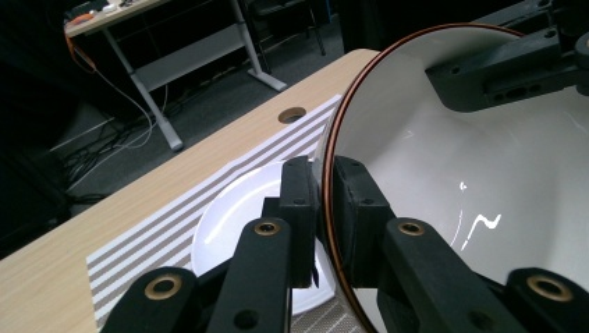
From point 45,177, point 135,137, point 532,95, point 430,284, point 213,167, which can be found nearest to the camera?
point 430,284

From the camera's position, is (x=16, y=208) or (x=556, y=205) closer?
(x=556, y=205)

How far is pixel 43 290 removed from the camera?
0.367 m

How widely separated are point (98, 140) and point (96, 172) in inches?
15.46

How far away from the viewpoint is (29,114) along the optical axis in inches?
69.54

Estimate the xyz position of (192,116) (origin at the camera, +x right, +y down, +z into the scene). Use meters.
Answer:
(-0.687, -0.338, 2.042)

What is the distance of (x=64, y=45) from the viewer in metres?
1.620

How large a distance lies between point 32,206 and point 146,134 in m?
0.785

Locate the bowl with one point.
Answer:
(506, 156)

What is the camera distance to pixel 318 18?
2560 millimetres

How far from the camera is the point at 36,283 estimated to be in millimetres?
379

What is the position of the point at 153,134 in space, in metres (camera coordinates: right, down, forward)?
(-0.915, -0.208, 1.963)

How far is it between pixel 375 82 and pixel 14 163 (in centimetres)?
163.6

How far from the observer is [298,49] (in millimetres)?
2466

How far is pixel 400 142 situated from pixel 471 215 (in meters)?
0.046

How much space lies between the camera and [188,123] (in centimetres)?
197.8

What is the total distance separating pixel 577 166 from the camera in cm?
12.6

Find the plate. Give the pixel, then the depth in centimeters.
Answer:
(230, 223), 35.7 centimeters

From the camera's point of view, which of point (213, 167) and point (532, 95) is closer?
point (532, 95)
